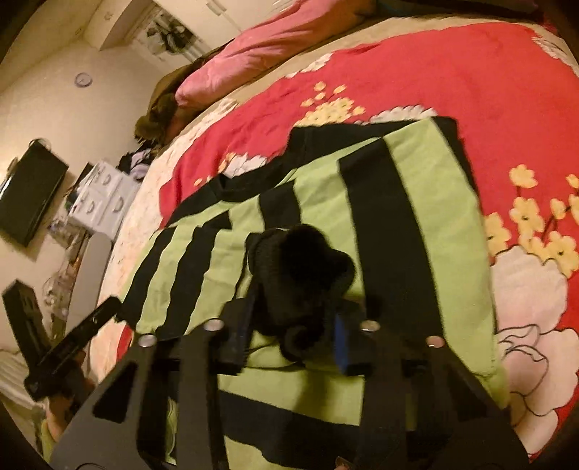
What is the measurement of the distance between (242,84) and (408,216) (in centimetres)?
74.8

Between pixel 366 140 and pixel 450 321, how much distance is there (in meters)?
0.151

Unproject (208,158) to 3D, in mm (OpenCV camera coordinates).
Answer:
(-146, -132, 373)

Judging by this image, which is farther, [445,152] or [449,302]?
[445,152]

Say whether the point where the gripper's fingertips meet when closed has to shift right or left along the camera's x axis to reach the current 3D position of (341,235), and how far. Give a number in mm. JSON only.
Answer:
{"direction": "right", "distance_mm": 34}

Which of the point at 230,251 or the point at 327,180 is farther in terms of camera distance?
the point at 230,251

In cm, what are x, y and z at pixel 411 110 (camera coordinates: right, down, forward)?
(11.8, -11.6, 16.8)

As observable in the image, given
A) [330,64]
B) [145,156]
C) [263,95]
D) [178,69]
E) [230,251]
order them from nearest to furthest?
[230,251], [330,64], [263,95], [178,69], [145,156]

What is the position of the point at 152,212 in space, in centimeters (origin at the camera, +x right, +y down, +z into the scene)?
(-35.8, -4.8, 50.4)

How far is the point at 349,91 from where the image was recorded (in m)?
0.239

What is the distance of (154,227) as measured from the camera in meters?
0.436

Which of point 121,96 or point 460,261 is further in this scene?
point 121,96

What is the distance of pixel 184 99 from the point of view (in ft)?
2.576

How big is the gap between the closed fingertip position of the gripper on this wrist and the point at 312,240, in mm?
39

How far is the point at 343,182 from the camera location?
6.47 inches

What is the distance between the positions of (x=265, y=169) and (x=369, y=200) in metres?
0.139

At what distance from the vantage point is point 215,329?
0.243 feet

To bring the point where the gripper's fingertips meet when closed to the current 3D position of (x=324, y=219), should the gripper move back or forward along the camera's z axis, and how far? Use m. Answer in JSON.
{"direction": "forward", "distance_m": 0.036}

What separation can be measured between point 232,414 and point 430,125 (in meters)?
0.265

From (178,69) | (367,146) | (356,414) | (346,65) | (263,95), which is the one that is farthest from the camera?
(178,69)

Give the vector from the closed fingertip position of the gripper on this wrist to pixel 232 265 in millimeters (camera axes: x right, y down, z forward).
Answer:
(-49, -7, 56)

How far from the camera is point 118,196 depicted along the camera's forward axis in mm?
1329

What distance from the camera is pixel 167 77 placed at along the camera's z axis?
30.09 inches

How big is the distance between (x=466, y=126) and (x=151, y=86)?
338.5cm

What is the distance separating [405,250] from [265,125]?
27.9 centimetres

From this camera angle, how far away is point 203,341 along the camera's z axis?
2.66 inches

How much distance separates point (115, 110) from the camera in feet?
5.314
